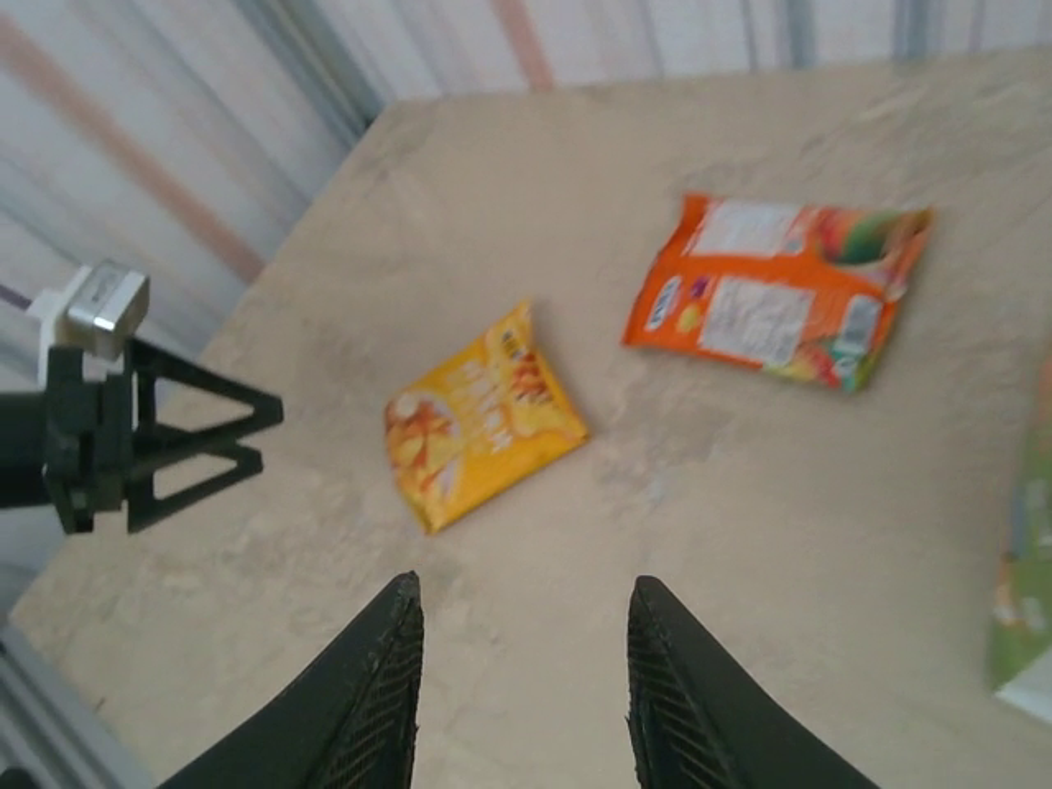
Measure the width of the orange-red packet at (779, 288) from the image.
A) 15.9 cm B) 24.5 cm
A
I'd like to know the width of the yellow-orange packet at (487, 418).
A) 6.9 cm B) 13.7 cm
B
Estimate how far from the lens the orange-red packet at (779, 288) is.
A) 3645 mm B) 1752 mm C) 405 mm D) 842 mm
C
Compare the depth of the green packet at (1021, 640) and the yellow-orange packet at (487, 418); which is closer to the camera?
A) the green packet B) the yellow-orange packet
A
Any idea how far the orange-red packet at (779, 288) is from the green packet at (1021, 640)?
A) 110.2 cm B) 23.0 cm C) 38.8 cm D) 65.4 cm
B
